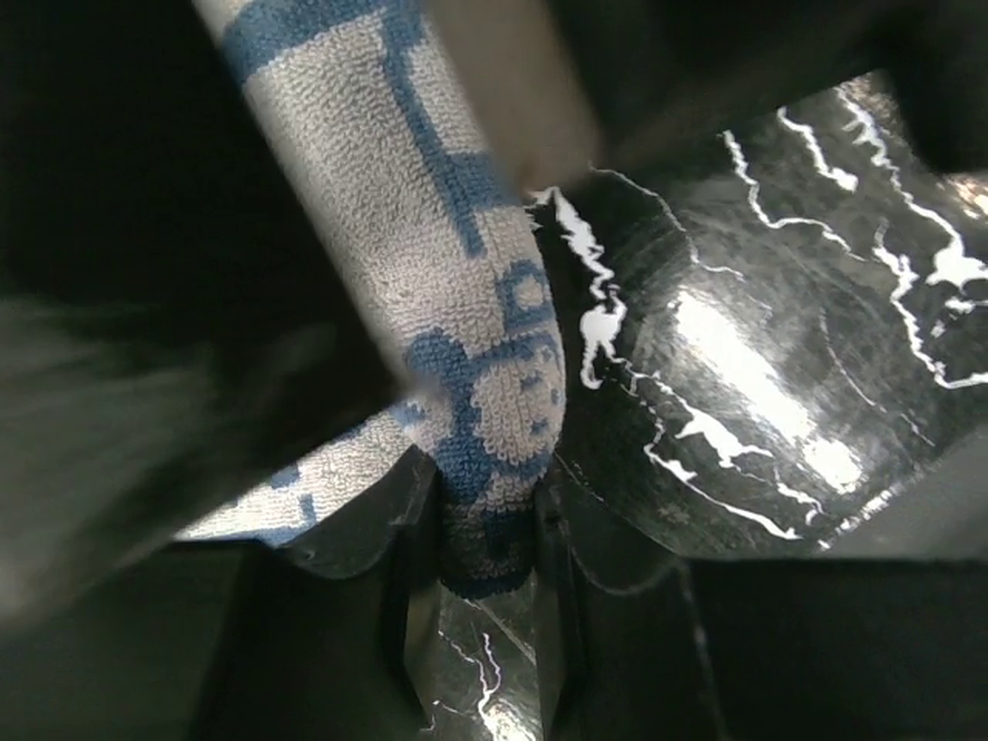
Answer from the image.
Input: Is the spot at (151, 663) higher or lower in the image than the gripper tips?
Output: lower
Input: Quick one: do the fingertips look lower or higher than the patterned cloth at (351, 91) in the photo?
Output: lower
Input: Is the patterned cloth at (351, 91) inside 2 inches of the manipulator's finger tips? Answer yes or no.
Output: no
